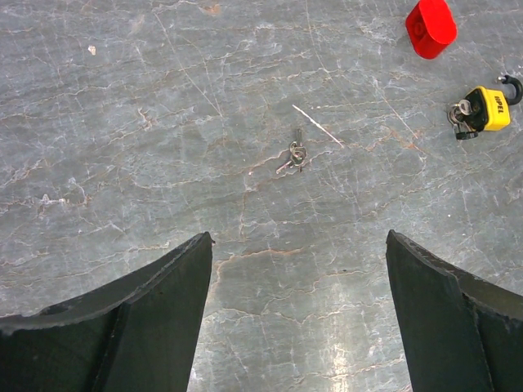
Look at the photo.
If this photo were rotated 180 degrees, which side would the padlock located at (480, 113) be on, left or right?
left
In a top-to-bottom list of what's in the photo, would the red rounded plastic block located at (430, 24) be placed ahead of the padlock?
yes
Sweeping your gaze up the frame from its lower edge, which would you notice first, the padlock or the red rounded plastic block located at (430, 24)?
the padlock
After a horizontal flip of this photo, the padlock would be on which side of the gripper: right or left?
left
